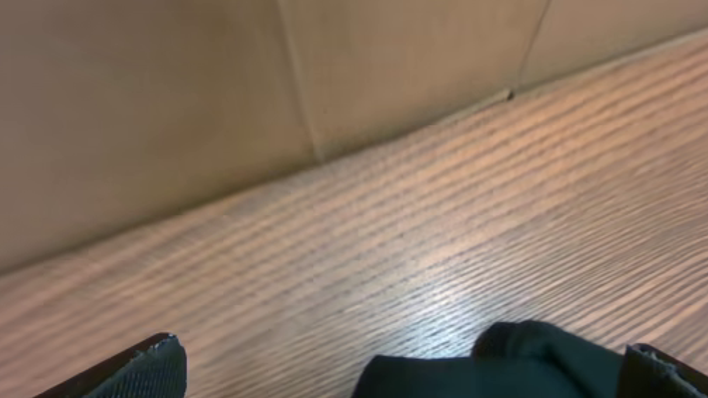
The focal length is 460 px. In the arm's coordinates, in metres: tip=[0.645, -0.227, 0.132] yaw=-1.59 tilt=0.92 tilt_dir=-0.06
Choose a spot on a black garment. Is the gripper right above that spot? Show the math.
Black garment: at (523, 397)
Going straight down, the gripper lands at: (387, 393)
Error right in the image ≈ 0.056 m
Error up in the image ≈ -0.001 m
Image right, in the arm's axes = (cos(yaw), sin(yaw)) = (cos(-1.59), sin(-1.59)) = (-0.019, -1.000)
Image up, in the arm's axes = (-sin(yaw), cos(yaw)) = (1.000, -0.019)
Move = error right × image right + error up × image up = 0.056 × (-0.019, -1.000) + (-0.001) × (1.000, -0.019) = (-0.002, -0.056) m
New position = tip + move = (0.645, -0.227) + (-0.002, -0.056) = (0.643, -0.283) m
Length of the move = √((-0.002)² + (-0.056)²) = 0.056 m
Lined up (within 0.02 m)? 0.056 ≥ 0.02, so no
